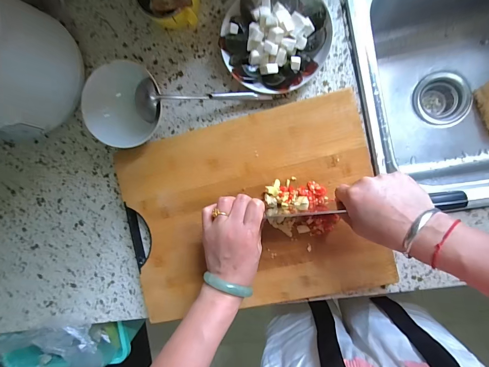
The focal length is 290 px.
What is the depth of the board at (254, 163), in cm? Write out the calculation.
Edge pixels: (121, 199), (367, 141)
Real size ~ 39.4 cm
Size in pixels = sqrt((367 - 121)**2 + (199 - 141)**2) = 253 px
Distance from the camera = focal length * real size / size in pixels = 290 * 39.4 / 253 = 45.2 cm
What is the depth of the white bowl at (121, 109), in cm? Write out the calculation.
Edge pixels: (121, 59), (121, 148)
Real size ~ 14.3 cm
Size in pixels = 148 - 59 = 89 px
Distance from the camera = focal length * real size / size in pixels = 290 * 14.3 / 89 = 46.6 cm
